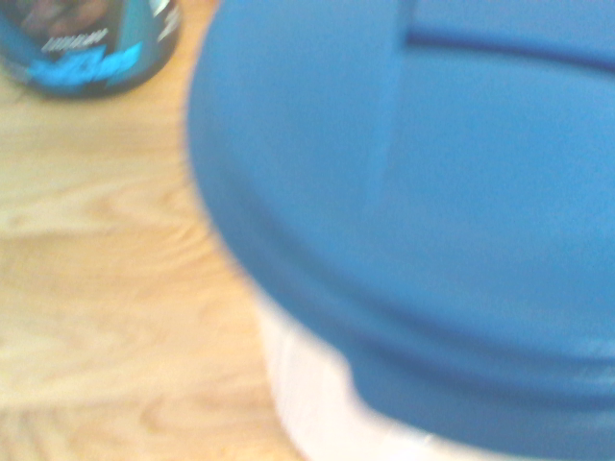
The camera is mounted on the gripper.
Query: If I'm looking through this camera, how far away is pixel (23, 75)?
Result: 14.1 inches
Query: If I'm looking through this camera, how far away is pixel (76, 15)?
Result: 12.8 inches
Query: If I'm looking through this camera, how far away is pixel (16, 400)?
Result: 11.2 inches
Query: If I'm looking through this camera, how far away is pixel (23, 31)?
Result: 12.8 inches
